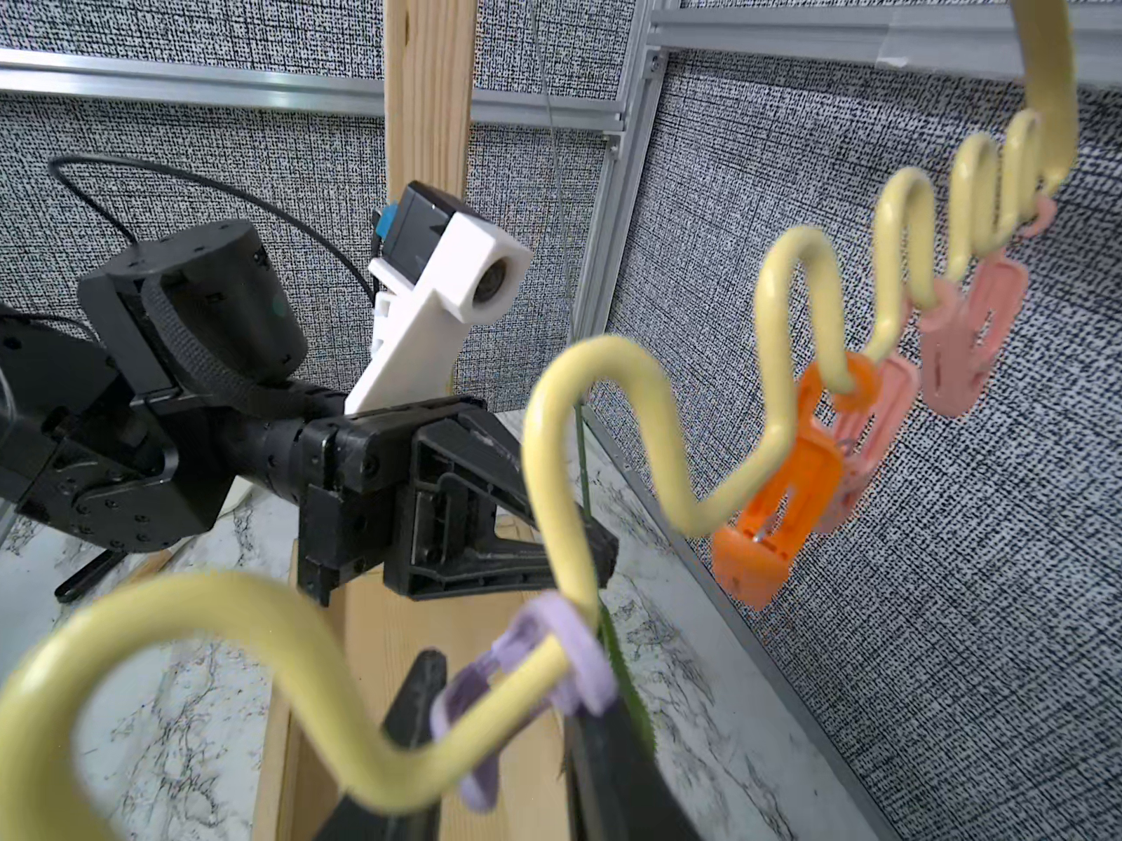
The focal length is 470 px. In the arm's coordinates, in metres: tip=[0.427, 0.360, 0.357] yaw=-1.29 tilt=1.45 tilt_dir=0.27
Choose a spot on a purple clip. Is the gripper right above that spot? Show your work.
Purple clip: pixel (591, 673)
Where the gripper would land: (505, 676)
Error right in the image ≈ 0.009 m
Error up in the image ≈ -0.014 m
Image right, in the arm's axes = (cos(yaw), sin(yaw)) = (cos(-1.29), sin(-1.29)) = (0.277, -0.961)
Image up, in the arm's axes = (-sin(yaw), cos(yaw)) = (0.961, 0.277)
Move = error right × image right + error up × image up = 0.009 × (0.277, -0.961) + (-0.014) × (0.961, 0.277) = (-0.011, -0.013) m
Target = tip + move = (0.427, 0.360) + (-0.011, -0.013) = (0.416, 0.347) m
Length of the move = √((-0.011)² + (-0.013)²) = 0.017 m
Lined up (within 0.02 m)? 0.017 < 0.02, so yes
